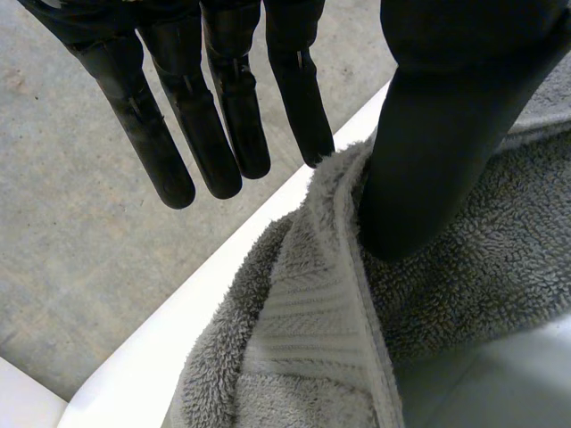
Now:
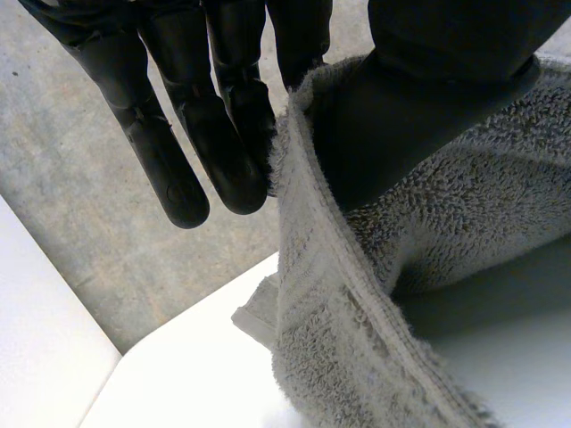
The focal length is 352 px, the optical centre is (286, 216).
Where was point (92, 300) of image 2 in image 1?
[20, 355]
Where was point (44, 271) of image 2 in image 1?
out of view
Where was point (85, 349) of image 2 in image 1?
[20, 410]
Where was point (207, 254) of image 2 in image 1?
[136, 279]
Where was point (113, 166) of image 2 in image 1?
[10, 212]
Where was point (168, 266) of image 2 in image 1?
[97, 300]
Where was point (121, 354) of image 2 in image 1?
[67, 401]
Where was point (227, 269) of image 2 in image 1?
[160, 289]
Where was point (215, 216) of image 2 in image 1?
[136, 239]
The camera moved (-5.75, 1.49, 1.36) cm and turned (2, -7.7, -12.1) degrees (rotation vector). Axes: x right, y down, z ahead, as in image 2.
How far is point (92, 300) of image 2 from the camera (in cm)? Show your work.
Match in image 1: (20, 355)
Lens distortion: small
Corrected for the turn = (20, 355) rotated by (-2, 7.7, 12.1) degrees = (63, 306)
Shift in x = 63 - 92 = -29 px
Pixels from centre = 63 - 286 = -223 px
Depth = (focal length × move right - pixels from centre × move ahead) / shift = (352 × (-5.75) - (-223) × 1.36) / (-29) = (-2024 - (-303.28)) / (-29) = -1720.72 / (-29) = 59.3 cm
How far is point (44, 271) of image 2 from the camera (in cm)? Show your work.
Match in image 1: out of view, so can't triangulate
Depth by eye ≈ 53.2 cm
